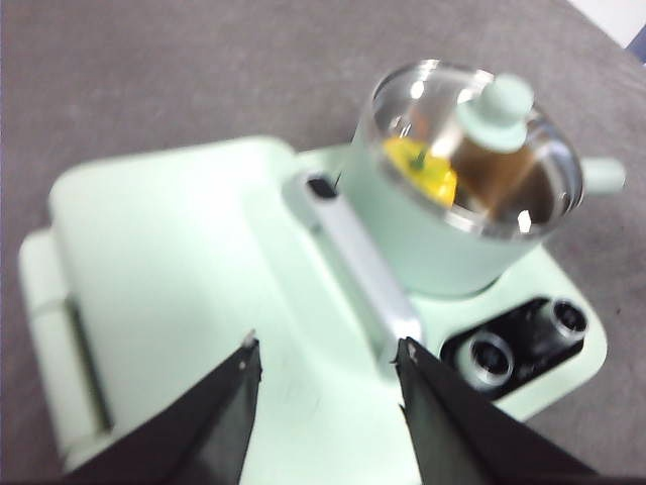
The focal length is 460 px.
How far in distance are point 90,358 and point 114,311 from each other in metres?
0.029

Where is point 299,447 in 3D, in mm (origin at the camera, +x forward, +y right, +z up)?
(229, -16, -102)

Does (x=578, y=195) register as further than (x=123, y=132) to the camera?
No

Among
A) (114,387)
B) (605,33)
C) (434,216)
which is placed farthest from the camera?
(605,33)

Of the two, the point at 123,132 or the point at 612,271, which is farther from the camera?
the point at 612,271

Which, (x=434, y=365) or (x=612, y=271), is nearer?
(x=434, y=365)

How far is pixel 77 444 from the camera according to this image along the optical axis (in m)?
0.218

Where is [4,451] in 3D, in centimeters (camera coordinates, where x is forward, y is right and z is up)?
(27.0, -19.4, -12.4)

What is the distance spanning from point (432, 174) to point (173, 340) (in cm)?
20.8

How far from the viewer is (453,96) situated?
340 mm

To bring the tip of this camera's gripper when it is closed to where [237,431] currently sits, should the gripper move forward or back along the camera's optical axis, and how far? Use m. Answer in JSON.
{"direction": "back", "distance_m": 0.022}

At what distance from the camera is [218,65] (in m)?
0.508

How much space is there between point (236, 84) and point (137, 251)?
0.290 m

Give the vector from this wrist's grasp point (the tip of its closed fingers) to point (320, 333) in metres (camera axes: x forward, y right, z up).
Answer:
(0.143, -0.007, -0.023)

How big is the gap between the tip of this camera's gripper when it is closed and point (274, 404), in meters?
0.130

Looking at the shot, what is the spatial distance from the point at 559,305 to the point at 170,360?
27.8cm

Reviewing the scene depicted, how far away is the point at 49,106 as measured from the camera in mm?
420

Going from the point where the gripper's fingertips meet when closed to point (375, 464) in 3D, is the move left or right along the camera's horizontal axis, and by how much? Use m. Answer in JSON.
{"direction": "right", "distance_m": 0.022}

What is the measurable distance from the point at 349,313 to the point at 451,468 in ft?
0.635

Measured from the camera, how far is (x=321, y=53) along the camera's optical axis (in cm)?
57.0

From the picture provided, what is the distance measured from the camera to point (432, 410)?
3.57 inches

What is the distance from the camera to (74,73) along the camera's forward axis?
1.476 ft

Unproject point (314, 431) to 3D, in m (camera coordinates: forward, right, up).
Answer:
(0.235, -0.008, -0.096)

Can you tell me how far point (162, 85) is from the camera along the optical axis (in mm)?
470

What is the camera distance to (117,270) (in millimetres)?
258

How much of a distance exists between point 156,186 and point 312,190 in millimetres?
103

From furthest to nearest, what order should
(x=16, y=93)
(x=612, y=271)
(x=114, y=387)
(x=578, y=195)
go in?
1. (x=612, y=271)
2. (x=16, y=93)
3. (x=578, y=195)
4. (x=114, y=387)
